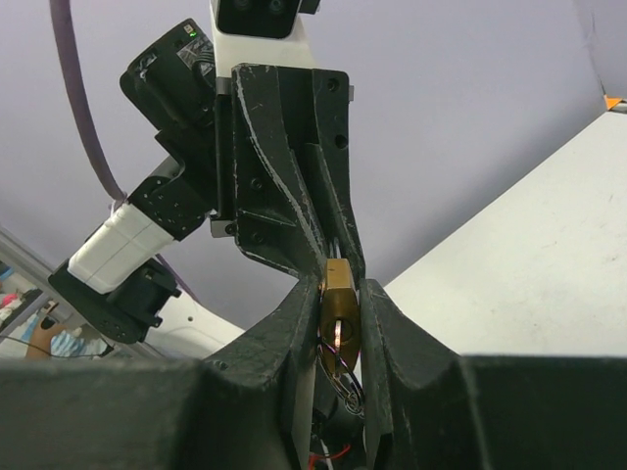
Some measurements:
The surface at [523, 270] is at a depth of 64.7 centimeters.
Between the surface at [487, 185] and the surface at [385, 36], the more distant from the lens is the surface at [487, 185].
The surface at [265, 107] is at a depth of 20.9 centimeters.
In the comparison between the surface at [129, 123] and the surface at [219, 245], the closer to the camera is the surface at [129, 123].
The surface at [427, 204] has a depth from the camera of 85.2 centimeters.
